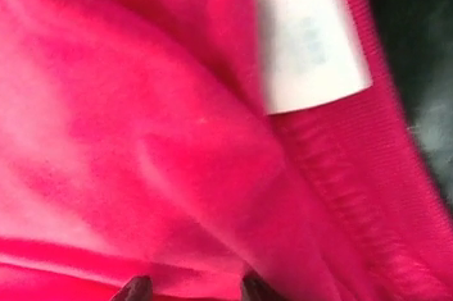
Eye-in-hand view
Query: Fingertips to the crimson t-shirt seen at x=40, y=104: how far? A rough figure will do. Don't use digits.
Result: sixty-seven millimetres
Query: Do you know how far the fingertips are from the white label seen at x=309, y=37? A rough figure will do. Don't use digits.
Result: seventy-eight millimetres
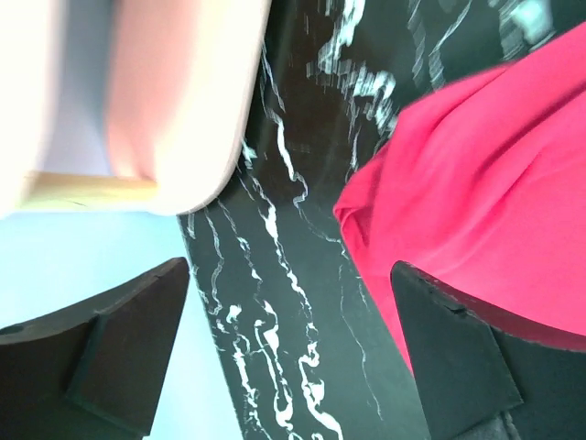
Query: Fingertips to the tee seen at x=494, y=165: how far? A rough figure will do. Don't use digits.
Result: one hundred seventy-seven millimetres
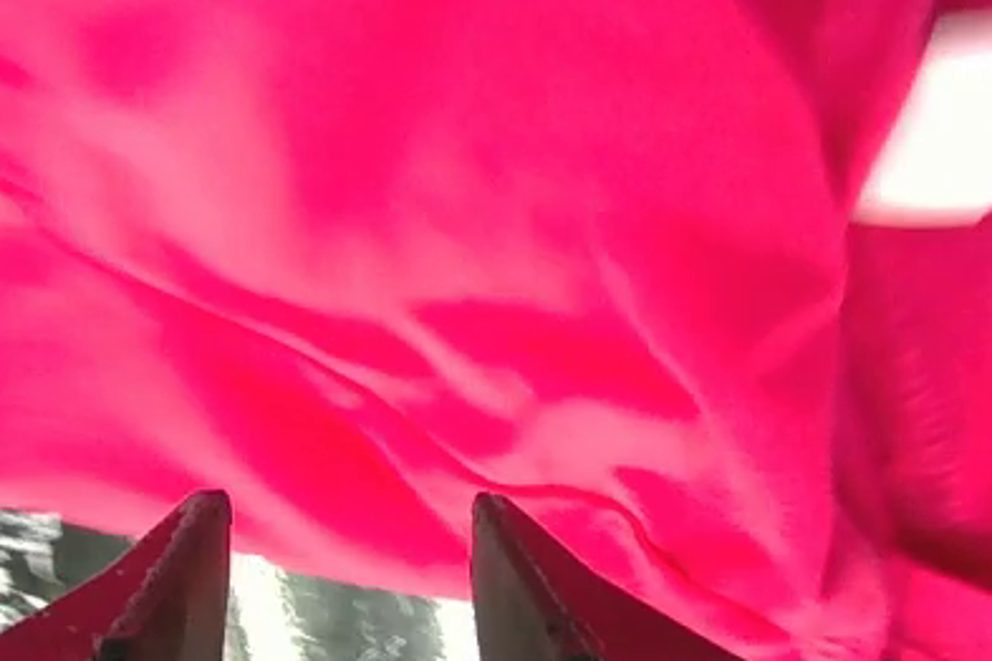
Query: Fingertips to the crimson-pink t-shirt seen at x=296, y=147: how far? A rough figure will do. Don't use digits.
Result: sixty-six millimetres
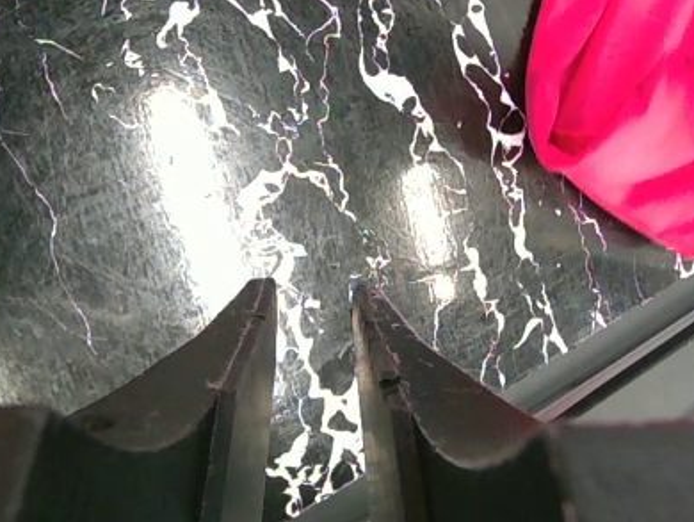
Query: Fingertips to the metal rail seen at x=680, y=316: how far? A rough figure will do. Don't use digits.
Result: three hundred ninety-one millimetres
